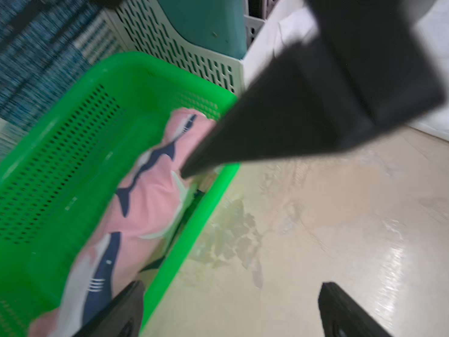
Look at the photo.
the green basket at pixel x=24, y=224 forward distance from tips along the gripper's pointing direction (cm) = 16.6
lateral correction for the green basket = left
